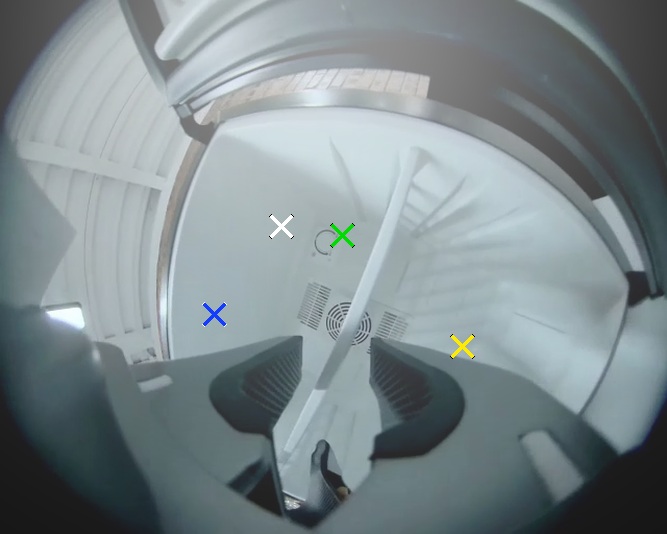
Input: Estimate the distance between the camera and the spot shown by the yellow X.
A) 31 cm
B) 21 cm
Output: B) 21 cm
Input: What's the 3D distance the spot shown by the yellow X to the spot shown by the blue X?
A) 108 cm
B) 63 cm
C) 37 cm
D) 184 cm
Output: C) 37 cm
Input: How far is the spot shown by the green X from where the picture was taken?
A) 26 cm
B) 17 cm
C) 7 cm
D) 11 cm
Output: A) 26 cm
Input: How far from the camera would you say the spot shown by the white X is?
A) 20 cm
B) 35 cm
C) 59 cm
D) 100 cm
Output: A) 20 cm
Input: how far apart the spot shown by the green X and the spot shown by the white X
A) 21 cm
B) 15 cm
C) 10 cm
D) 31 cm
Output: C) 10 cm
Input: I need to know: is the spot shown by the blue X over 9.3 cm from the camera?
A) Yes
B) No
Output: A) Yes
